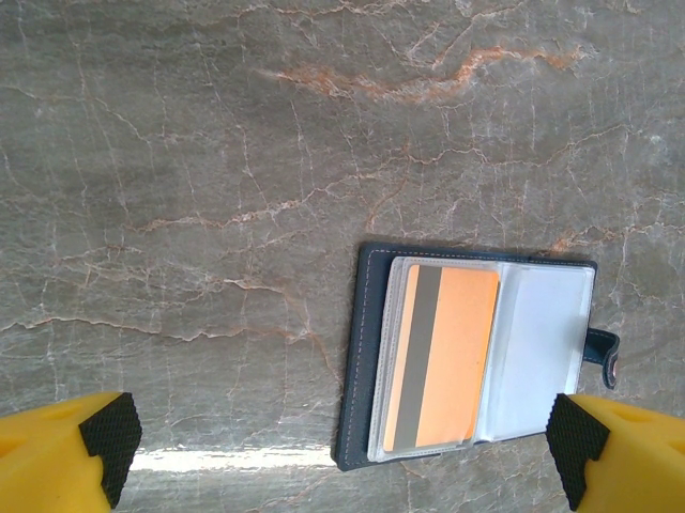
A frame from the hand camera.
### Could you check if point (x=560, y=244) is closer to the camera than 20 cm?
no

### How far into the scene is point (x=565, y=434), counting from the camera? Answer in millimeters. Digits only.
88

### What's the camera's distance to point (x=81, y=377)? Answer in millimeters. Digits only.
142

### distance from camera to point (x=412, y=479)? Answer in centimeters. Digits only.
21.3

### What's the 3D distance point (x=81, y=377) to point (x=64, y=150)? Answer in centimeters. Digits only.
7.6

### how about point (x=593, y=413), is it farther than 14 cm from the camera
no

